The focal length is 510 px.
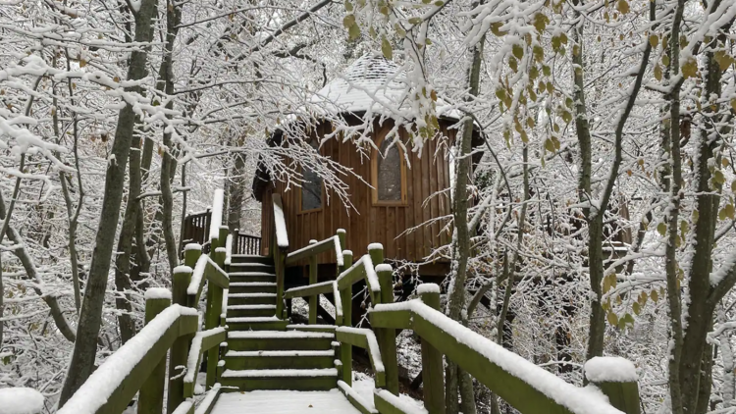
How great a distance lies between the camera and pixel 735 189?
2.58 meters

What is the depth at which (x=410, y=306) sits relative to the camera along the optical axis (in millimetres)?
3148

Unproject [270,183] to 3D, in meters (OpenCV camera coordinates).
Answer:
(-2.52, -0.60, 13.12)

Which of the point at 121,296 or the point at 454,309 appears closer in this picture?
the point at 454,309

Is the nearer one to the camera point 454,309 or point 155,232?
point 454,309

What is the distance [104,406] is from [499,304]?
1065 centimetres

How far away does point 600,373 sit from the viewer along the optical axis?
139 centimetres

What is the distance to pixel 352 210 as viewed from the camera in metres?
9.47

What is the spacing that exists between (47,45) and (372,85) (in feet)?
22.3

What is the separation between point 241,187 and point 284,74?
479 inches

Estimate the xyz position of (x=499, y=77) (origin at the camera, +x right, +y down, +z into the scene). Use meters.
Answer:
(0.56, -0.55, 2.16)

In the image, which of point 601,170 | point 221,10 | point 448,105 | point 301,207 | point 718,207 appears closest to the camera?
point 718,207

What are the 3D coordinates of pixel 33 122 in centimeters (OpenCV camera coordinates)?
(-203, -52, 309)

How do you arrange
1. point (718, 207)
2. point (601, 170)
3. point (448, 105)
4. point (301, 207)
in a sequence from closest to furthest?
point (718, 207) < point (448, 105) < point (601, 170) < point (301, 207)

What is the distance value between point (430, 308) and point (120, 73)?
4.25 meters

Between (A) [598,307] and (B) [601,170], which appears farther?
(B) [601,170]

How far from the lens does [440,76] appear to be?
7.25m

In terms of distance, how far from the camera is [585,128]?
14.6 feet

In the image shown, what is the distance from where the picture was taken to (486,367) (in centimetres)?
197

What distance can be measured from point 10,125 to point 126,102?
947 millimetres

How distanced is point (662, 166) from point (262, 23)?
519cm

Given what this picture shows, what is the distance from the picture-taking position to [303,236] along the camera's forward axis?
10.2m

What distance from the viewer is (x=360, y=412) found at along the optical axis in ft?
14.0
